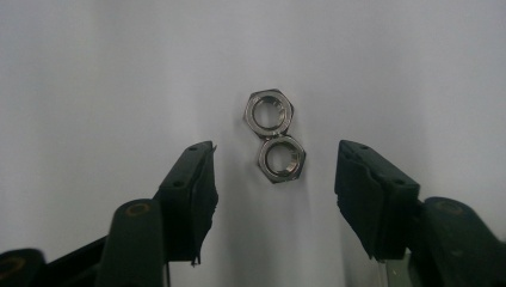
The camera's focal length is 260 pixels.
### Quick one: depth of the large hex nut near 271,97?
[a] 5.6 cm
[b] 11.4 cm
[b] 11.4 cm

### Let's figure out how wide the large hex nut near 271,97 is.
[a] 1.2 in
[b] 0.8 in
[b] 0.8 in

